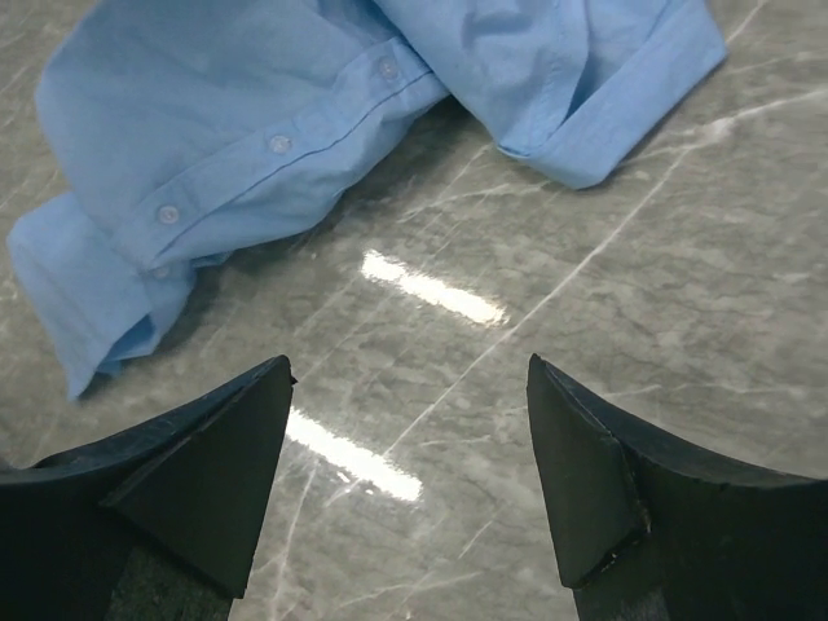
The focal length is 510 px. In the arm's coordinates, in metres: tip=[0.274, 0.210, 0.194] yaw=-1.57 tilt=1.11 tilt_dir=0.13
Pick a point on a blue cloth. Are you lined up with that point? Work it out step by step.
Blue cloth: at (211, 126)
Going straight down, the gripper lands at: (495, 397)
Gap right in the image ≈ -0.165 m
Gap up in the image ≈ 0.169 m
Image right, in the arm's axes = (cos(yaw), sin(yaw)) = (cos(-1.57), sin(-1.57)) = (0.001, -1.000)
Image up, in the arm's axes = (-sin(yaw), cos(yaw)) = (1.000, 0.001)
Move = gap right · image right + gap up · image up = -0.165 · (0.001, -1.000) + 0.169 · (1.000, 0.001) = (0.169, 0.165) m
New position = tip + move = (0.274, 0.210) + (0.169, 0.165) = (0.443, 0.375) m
Length of the move = √(0.169² + 0.165²) = 0.236 m
Lined up (within 0.02 m)? 0.236 ≥ 0.02, so no
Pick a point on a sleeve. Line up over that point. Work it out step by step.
Sleeve: at (567, 80)
Going straight down, the gripper lands at: (495, 397)
Gap right in the image ≈ 0.055 m
Gap up in the image ≈ 0.191 m
Image right, in the arm's axes = (cos(yaw), sin(yaw)) = (cos(-1.57), sin(-1.57)) = (0.001, -1.000)
Image up, in the arm's axes = (-sin(yaw), cos(yaw)) = (1.000, 0.001)
Move = gap right · image right + gap up · image up = 0.055 · (0.001, -1.000) + 0.191 · (1.000, 0.001) = (0.191, -0.055) m
New position = tip + move = (0.274, 0.210) + (0.191, -0.055) = (0.465, 0.155) m
Length of the move = √(0.191² + (-0.055)²) = 0.199 m
Lined up to begin with (within 0.02 m)? 0.199 ≥ 0.02, so no
